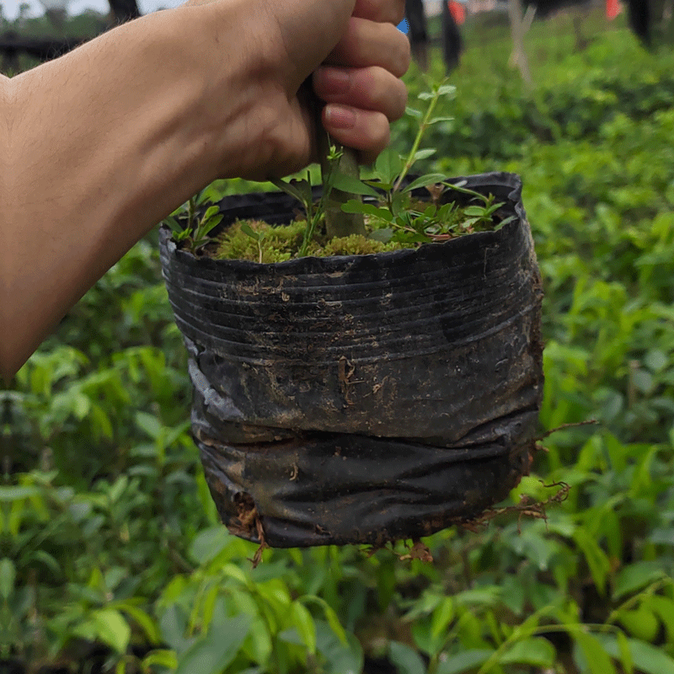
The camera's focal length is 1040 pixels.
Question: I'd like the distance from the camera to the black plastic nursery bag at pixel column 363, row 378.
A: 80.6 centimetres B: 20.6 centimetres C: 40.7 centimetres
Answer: C

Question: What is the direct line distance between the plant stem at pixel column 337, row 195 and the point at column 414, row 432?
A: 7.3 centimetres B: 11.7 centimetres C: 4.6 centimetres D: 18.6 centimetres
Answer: B

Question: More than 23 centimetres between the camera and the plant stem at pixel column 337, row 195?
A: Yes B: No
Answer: A

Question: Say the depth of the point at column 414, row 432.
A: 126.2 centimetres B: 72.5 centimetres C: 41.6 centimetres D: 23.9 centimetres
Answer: C

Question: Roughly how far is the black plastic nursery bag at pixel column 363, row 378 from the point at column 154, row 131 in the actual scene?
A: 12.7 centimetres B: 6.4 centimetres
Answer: A

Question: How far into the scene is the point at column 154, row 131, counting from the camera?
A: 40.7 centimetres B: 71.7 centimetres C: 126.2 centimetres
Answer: A

